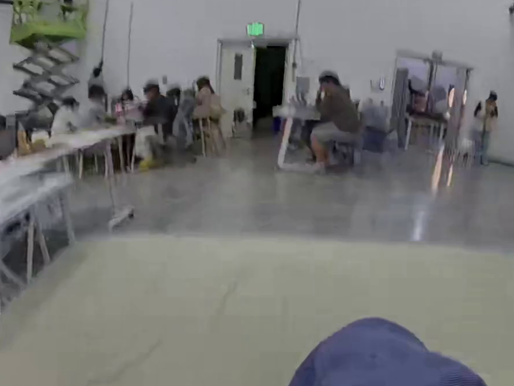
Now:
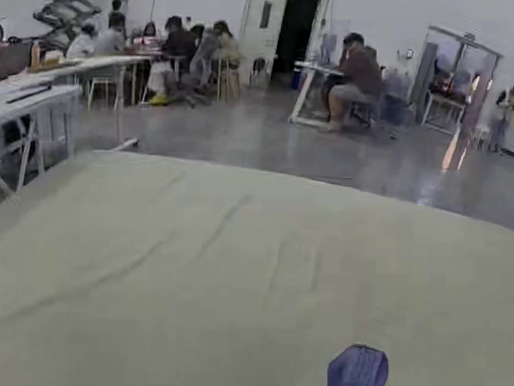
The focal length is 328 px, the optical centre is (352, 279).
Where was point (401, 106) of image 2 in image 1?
[382, 135]
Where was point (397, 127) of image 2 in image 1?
[382, 156]
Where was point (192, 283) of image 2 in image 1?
[208, 359]
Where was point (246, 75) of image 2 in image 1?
[228, 128]
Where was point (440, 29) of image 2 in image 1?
[407, 54]
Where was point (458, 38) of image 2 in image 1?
[426, 60]
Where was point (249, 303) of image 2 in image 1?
[262, 371]
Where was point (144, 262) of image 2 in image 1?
[160, 343]
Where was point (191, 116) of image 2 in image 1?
[180, 176]
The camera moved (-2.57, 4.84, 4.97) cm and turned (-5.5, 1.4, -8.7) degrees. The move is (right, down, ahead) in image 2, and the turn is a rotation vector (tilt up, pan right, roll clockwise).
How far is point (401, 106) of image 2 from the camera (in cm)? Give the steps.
Match in image 1: (382, 135)
Lens distortion: too large to triangulate
Depth ≈ 523.7 cm
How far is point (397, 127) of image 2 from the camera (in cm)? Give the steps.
Match in image 1: (382, 156)
Lens distortion: too large to triangulate
Depth ≈ 518.2 cm
